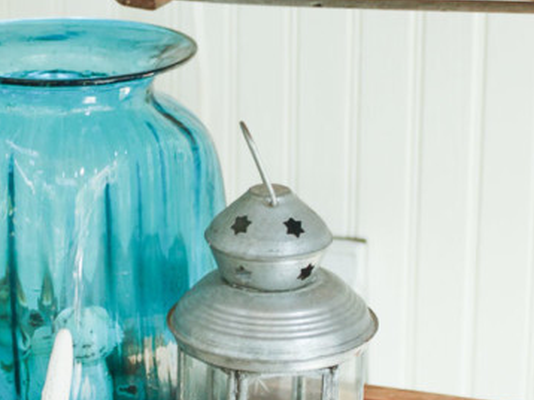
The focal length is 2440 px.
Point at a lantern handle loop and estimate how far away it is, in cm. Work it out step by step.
Location: (260, 164)
Edge pixels: (240, 120), (276, 206)
Size in the image = √((276 − 240)² + (206 − 120)²) = 93 px
True size ≈ 5.0 cm
Depth = focal length × true size / size in the image = 2440 × 5.0 / 93 = 131.2 cm
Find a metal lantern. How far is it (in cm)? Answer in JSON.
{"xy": [270, 393], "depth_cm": 138.6}
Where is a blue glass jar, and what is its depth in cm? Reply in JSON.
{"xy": [55, 239], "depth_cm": 134.7}
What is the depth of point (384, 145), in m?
1.799
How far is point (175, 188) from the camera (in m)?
1.369
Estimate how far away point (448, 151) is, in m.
1.784
